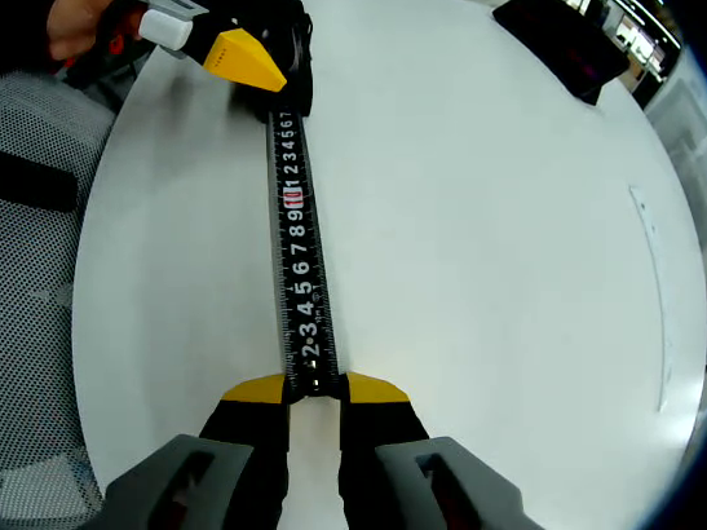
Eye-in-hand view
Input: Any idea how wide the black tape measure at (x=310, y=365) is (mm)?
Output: 23 mm
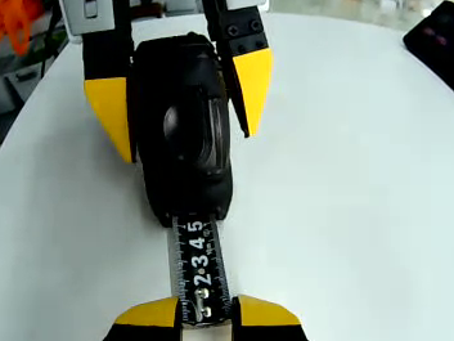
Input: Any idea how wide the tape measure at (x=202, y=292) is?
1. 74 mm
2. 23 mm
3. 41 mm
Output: 2
